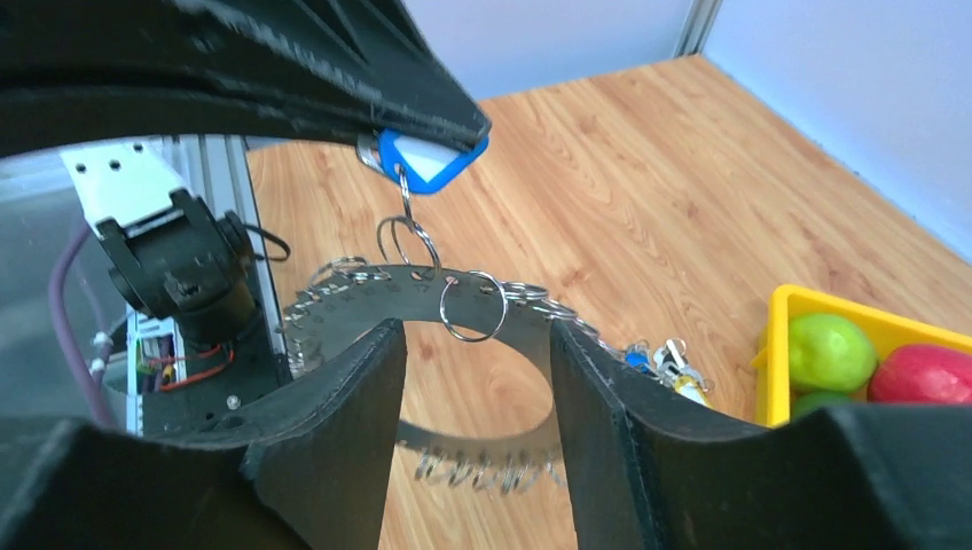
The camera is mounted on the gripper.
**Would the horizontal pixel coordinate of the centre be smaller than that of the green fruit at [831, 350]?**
Yes

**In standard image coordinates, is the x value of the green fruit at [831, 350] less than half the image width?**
No

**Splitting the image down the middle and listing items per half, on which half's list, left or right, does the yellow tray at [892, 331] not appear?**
Left

